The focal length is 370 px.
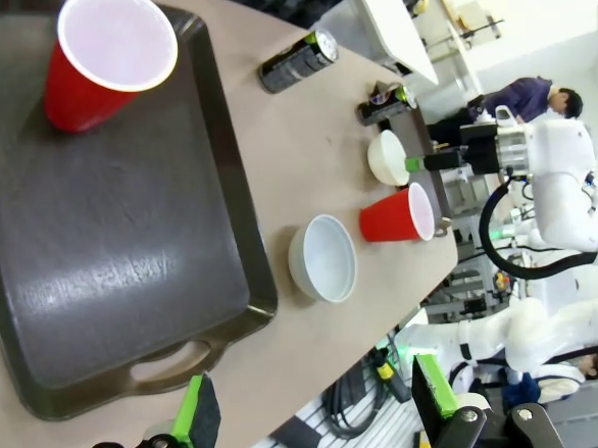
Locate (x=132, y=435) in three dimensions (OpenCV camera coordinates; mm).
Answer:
(-144, 182, 260)

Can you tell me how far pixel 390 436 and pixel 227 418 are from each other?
0.674 metres

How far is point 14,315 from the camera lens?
0.697ft

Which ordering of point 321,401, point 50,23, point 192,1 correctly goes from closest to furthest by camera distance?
point 50,23, point 192,1, point 321,401

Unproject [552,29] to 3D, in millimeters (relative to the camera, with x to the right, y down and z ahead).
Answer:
(2352, -1819, 2512)

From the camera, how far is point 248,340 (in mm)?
391

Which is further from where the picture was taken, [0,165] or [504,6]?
[504,6]

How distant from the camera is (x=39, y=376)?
0.215 meters

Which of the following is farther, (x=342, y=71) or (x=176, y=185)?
(x=342, y=71)

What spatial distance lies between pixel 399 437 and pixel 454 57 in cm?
298.8

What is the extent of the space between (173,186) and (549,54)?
149.40 inches

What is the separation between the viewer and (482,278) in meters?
2.284

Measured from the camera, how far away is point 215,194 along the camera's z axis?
0.399 meters

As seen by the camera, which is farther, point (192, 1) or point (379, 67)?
point (379, 67)

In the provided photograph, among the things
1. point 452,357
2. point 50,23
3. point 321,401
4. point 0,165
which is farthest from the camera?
point 452,357

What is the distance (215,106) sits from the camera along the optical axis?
40.8 centimetres

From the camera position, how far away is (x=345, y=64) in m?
0.752

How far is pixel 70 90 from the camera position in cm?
21.2

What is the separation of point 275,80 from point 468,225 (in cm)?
224.6

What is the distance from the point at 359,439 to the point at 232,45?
81.5 centimetres

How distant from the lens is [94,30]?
23.5 cm

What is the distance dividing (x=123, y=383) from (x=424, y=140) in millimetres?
980

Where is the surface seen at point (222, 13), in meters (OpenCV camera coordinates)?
(-0.111, -0.309, 0.476)
